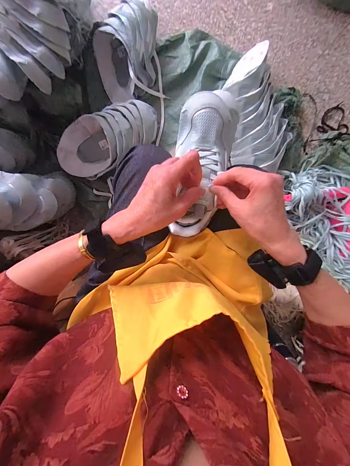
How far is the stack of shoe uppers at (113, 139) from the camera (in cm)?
63.4
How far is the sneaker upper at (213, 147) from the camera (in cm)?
35.7
